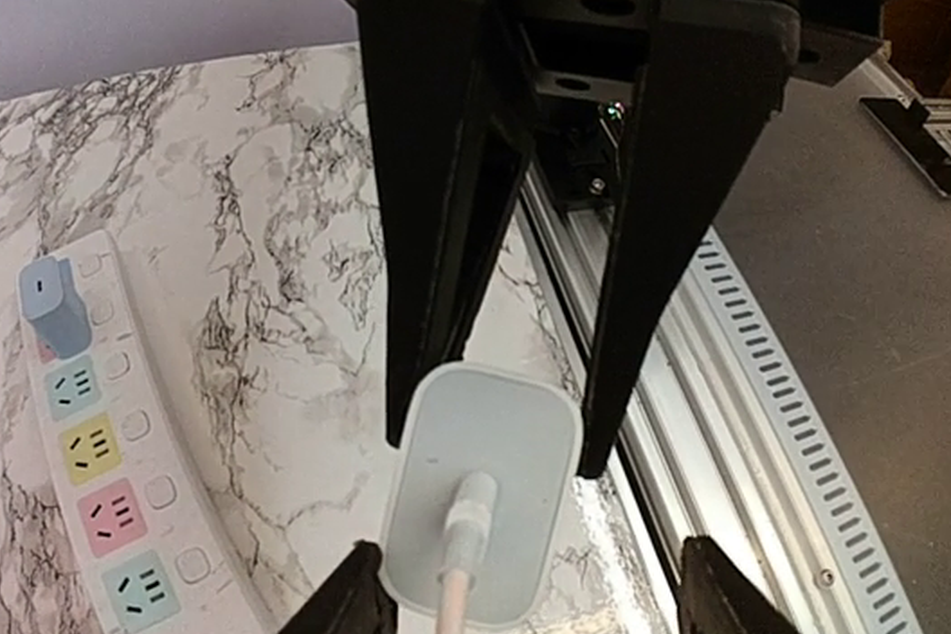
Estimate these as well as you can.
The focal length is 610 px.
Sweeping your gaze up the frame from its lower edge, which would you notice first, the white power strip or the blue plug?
The white power strip.
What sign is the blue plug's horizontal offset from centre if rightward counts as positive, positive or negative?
Negative.
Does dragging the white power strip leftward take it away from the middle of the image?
Yes.
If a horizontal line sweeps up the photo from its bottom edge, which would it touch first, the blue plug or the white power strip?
The white power strip.
